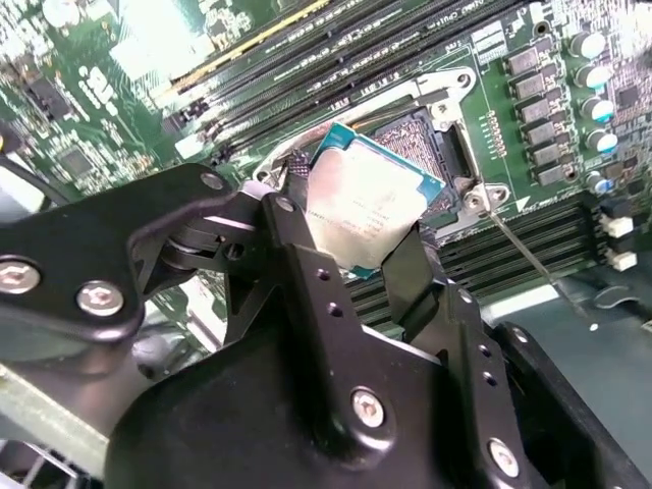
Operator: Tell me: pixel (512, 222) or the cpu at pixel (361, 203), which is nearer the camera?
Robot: cpu at pixel (361, 203)
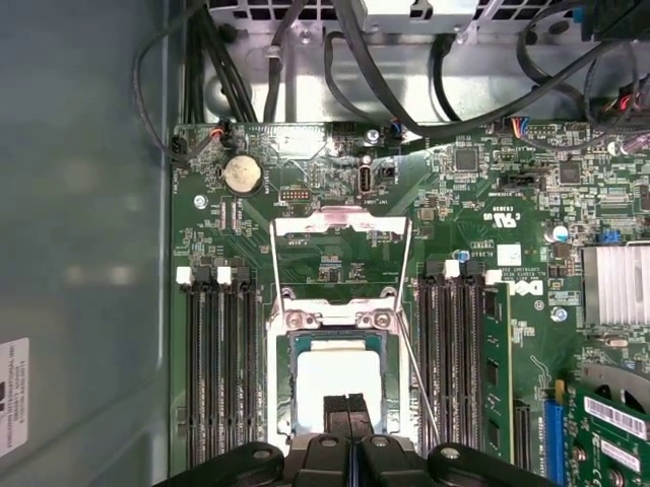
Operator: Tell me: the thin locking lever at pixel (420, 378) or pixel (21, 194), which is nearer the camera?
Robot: pixel (21, 194)
